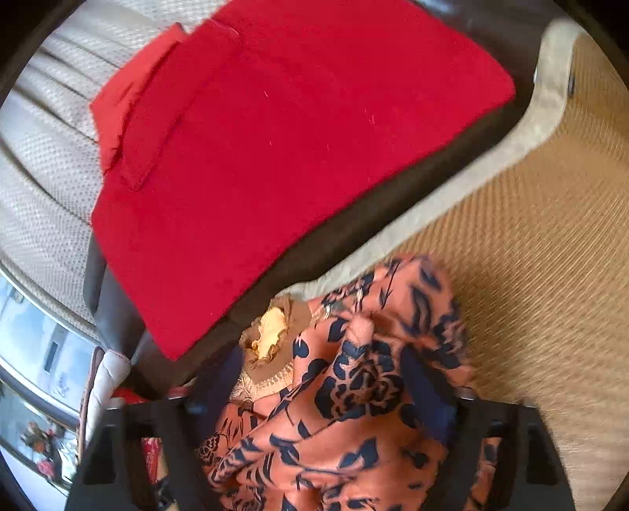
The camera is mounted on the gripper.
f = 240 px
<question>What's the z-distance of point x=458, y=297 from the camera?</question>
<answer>16.8 centimetres.</answer>
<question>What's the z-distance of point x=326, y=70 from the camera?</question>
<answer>23.2 centimetres.</answer>
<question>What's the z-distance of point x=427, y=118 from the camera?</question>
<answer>22.5 centimetres.</answer>
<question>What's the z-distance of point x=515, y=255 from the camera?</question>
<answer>14.4 centimetres.</answer>
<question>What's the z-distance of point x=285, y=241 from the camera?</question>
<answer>31.9 centimetres.</answer>
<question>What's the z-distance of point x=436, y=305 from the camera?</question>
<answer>15.6 centimetres.</answer>
